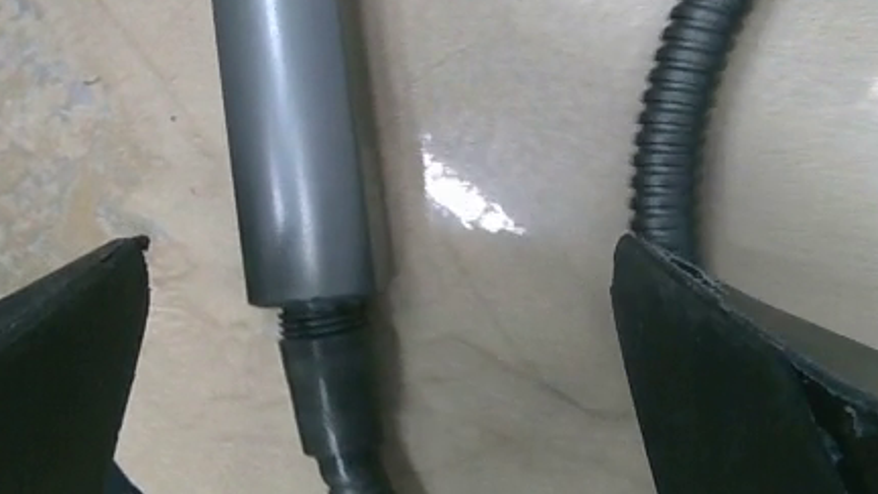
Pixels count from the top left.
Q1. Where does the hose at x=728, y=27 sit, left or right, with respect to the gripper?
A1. right

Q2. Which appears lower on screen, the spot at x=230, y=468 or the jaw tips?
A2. The spot at x=230, y=468

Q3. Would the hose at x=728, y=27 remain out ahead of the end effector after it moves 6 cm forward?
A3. Nope

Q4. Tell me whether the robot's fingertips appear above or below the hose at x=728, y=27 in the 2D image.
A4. Below

